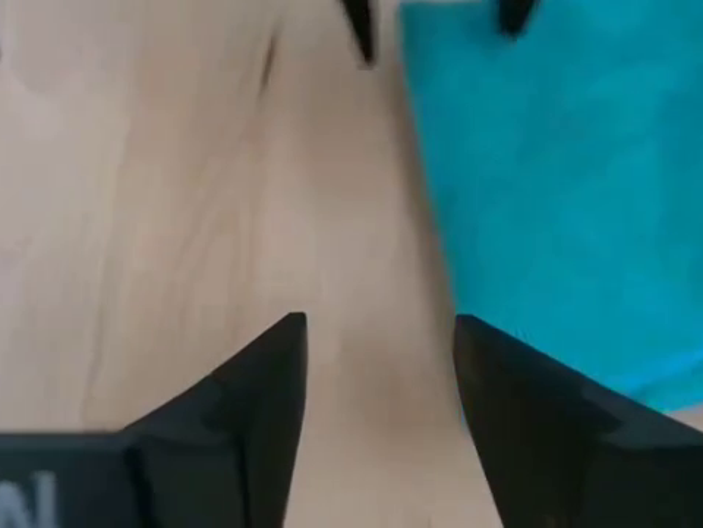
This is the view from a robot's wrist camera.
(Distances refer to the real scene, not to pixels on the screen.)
As the crow flies, pixel (x=346, y=323) to pixel (x=466, y=154) is 7.2 cm.
From the viewpoint of this photo, pixel (x=415, y=368) is 15.7 cm away.
Measured from the camera, pixel (x=617, y=226) is 16.9 cm away.
Pixel (x=138, y=336) is at a depth of 14.6 cm.
Pixel (x=466, y=154) is at a depth of 16.7 cm.
Pixel (x=205, y=269) sits 15.2 cm from the camera.
The z-distance from the camera to pixel (x=346, y=323) is 15.6 cm.
